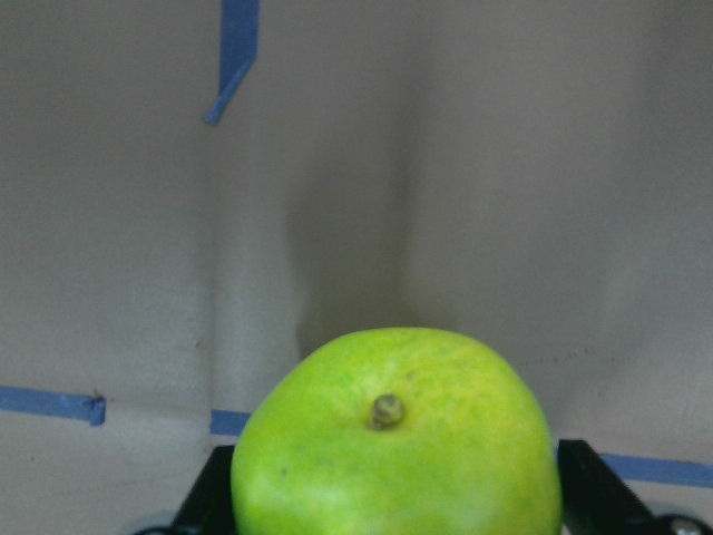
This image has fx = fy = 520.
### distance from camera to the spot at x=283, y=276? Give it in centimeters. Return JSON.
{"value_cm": 15.8}

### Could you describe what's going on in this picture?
A rounded green and yellow fruit with a small brown stem sits at the bottom of the view, with dark gripper parts on either side of it. Behind it is a plain greyish-brown surface marked with strips of blue tape. A soft shadow falls across the surface above the fruit.

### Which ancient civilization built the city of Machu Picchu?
Machu Picchu was built by the Inca.

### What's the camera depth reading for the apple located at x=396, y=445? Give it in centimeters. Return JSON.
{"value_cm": 12.0}

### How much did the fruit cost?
The photo can't tell me.

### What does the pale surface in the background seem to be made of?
It looks like paper, perhaps brown wrapping paper.

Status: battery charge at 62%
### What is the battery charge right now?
The battery charge is at 62%.

